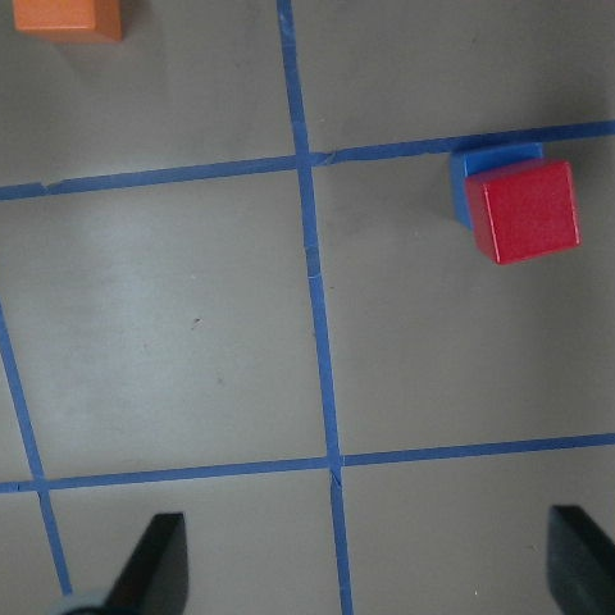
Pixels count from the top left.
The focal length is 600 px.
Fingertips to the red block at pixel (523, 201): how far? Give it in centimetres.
About 23.7 centimetres
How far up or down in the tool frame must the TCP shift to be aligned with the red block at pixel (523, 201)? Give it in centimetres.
Up by 9.7 centimetres
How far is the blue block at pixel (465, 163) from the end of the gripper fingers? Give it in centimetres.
About 27.5 centimetres
